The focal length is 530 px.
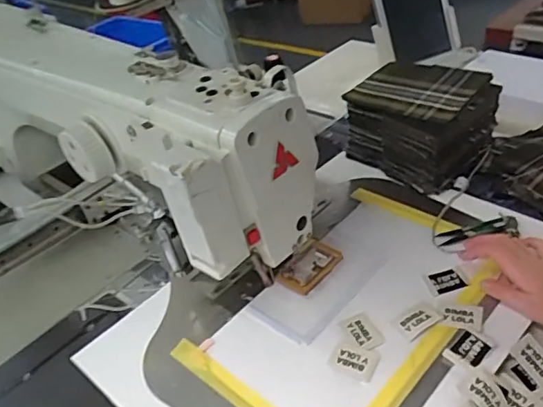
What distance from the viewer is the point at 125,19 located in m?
1.859

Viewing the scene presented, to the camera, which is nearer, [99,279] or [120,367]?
[120,367]

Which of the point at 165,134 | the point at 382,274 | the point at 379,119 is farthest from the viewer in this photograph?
the point at 379,119

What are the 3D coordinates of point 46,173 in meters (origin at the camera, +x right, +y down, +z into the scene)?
(-0.374, -0.049, 0.916)

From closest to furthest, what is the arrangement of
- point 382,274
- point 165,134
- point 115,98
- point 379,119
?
point 165,134 < point 115,98 < point 382,274 < point 379,119

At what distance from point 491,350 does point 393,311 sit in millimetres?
114

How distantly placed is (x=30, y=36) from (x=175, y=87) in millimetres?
302

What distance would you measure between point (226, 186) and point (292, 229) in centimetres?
11.8

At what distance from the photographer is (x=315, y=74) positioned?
1195mm

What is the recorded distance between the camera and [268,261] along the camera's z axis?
22.50 inches

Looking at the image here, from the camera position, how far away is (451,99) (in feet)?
2.364

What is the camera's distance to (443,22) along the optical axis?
1048 mm

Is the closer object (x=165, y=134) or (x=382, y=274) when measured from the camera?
(x=165, y=134)

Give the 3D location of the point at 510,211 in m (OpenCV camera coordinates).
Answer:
(0.316, 0.010, 0.687)

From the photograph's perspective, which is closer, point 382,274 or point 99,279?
point 382,274

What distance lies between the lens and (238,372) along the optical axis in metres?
0.571

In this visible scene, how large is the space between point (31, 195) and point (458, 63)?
0.835 metres

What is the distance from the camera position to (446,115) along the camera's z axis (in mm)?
698

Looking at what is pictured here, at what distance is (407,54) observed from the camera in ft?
3.353

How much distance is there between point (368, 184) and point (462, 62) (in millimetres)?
445

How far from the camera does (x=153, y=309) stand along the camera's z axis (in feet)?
2.152

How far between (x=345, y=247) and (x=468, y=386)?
9.64 inches

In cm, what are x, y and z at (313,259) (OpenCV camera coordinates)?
(5.4, 7.2, 67.8)
